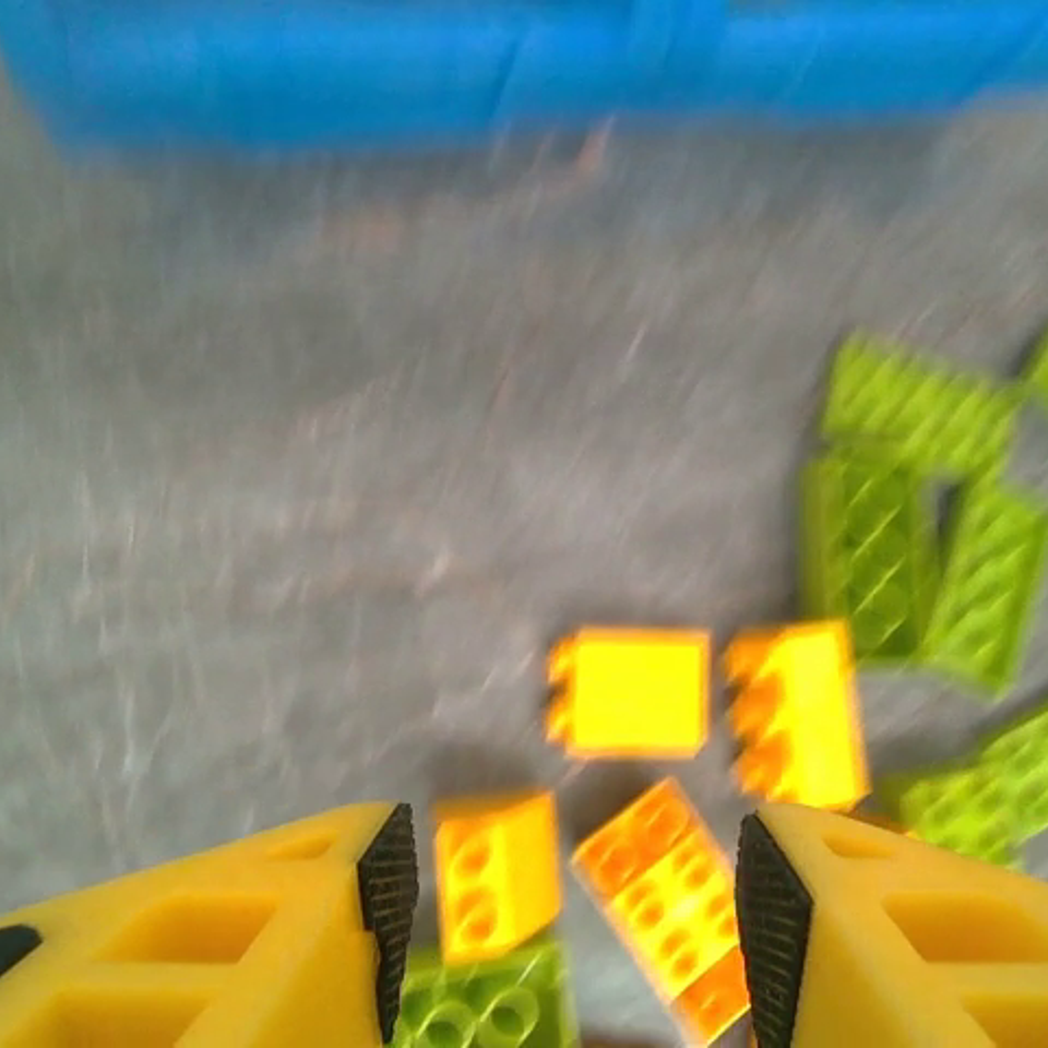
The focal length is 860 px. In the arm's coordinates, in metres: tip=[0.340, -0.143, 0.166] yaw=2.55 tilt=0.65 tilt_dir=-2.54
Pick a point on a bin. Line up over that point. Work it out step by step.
Bin: at (577, 66)
Spot straight below the gripper: (435, 726)
Gap right in the picture: about 0.028 m
Gap up in the picture: about 0.167 m
Picture right, in the arm's axes = (cos(yaw), sin(yaw)) = (cos(2.55), sin(2.55)) = (-0.830, 0.558)
Picture up, in the arm's axes = (-sin(yaw), cos(yaw)) = (-0.558, -0.830)
Move = gap right * picture right + gap up * picture up = 0.028 * (-0.830, 0.558) + 0.167 * (-0.558, -0.830) = (-0.116, -0.123) m
Goal = tip + move = (0.340, -0.143) + (-0.116, -0.123) = (0.224, -0.266) m
Distance to move = sqrt((-0.116)^2 + (-0.123)^2) = 0.169 m
Lined up before moving (within 0.02 m)? 0.169 >= 0.02, so no
